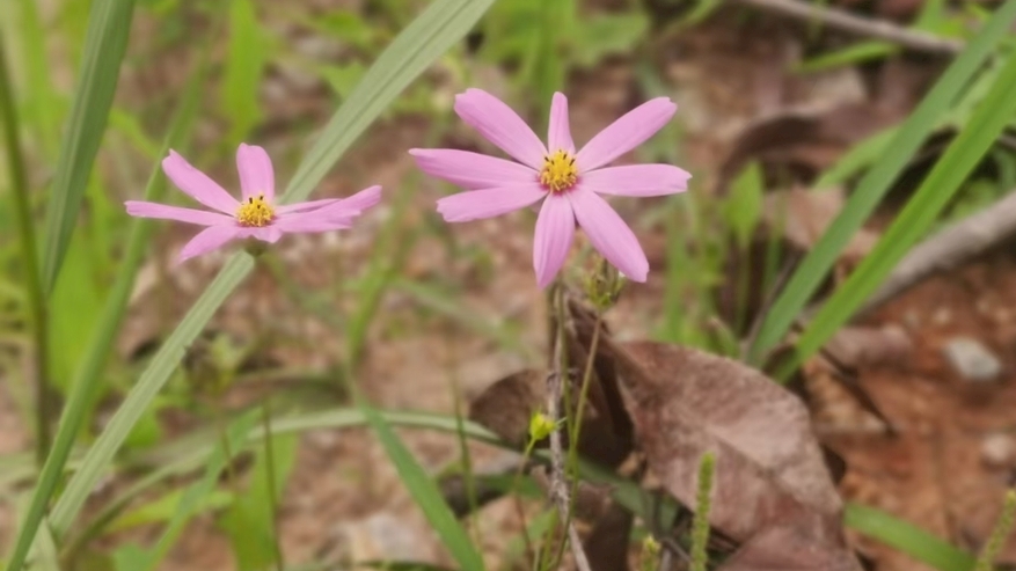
The length of the pink petal at 473,168 is about 1 inch.
The longest visible dimension of the pink flower at 554,178 is 2 inches.
